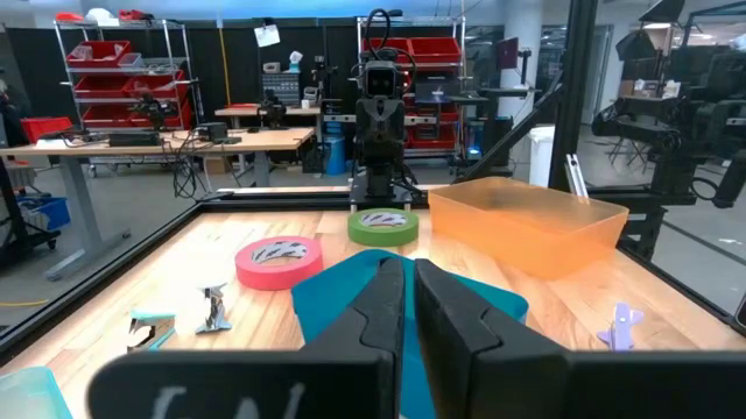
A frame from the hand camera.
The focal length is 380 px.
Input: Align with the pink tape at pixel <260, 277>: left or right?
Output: Left
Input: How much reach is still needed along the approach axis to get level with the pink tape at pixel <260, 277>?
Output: 318 mm
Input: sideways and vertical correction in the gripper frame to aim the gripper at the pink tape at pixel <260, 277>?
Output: 155 mm left, 180 mm down
